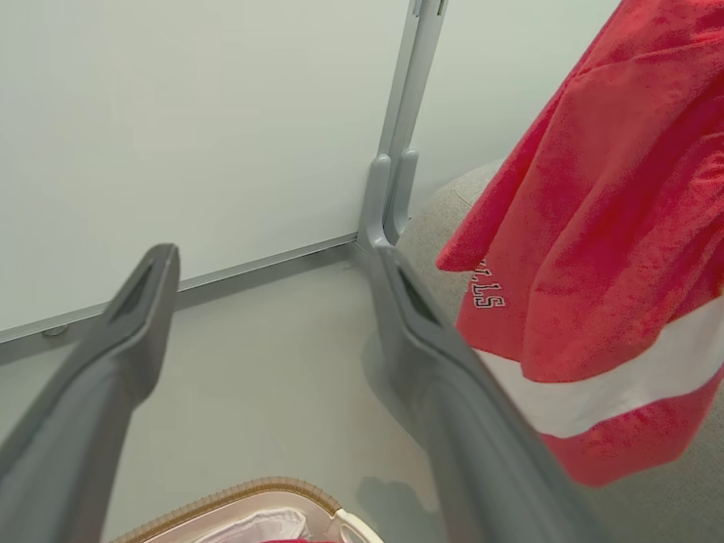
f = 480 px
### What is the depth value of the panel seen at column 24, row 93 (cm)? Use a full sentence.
Looking through the camera, the panel seen at column 24, row 93 is about 42.1 centimetres away.

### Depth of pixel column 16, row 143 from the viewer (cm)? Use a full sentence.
Relative to the camera, pixel column 16, row 143 sits at a depth of 44.2 centimetres.

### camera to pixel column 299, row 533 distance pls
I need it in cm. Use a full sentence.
Pixel column 299, row 533 appears at a camera distance of 43.0 centimetres.

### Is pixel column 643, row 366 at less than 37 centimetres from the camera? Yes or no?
Yes.

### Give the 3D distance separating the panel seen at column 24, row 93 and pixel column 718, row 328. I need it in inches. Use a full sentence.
The Euclidean distance from the panel seen at column 24, row 93 to pixel column 718, row 328 measures 22.4 inches.

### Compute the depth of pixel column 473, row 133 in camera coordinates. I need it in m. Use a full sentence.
In camera coordinates, pixel column 473, row 133 has a depth of 0.982 metres.

